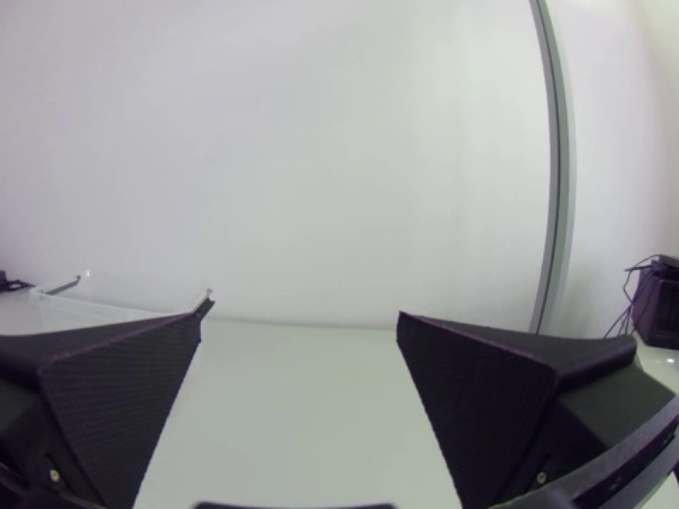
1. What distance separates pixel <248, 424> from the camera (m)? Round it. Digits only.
0.41
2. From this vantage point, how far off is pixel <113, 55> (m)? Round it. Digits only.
0.65
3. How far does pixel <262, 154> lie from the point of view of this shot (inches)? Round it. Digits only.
30
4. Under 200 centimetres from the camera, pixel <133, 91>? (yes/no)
yes
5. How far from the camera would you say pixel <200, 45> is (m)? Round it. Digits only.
0.68
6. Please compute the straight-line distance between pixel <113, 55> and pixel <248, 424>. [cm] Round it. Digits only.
103
